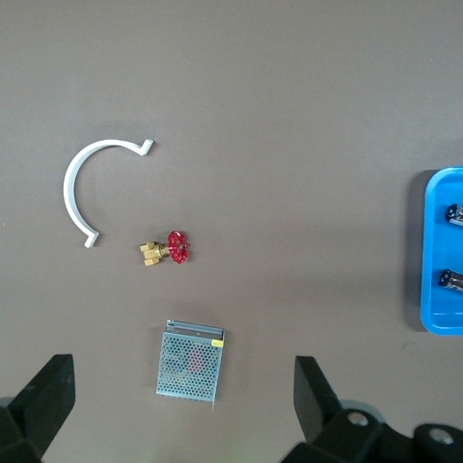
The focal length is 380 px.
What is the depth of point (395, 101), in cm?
57.0
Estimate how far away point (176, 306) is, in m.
0.634
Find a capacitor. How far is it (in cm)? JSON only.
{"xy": [449, 279], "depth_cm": 57.9}
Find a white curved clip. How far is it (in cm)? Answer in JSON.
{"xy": [92, 233], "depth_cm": 59.8}
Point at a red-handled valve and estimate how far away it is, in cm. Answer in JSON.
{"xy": [177, 248], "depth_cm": 57.7}
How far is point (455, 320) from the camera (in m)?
0.603
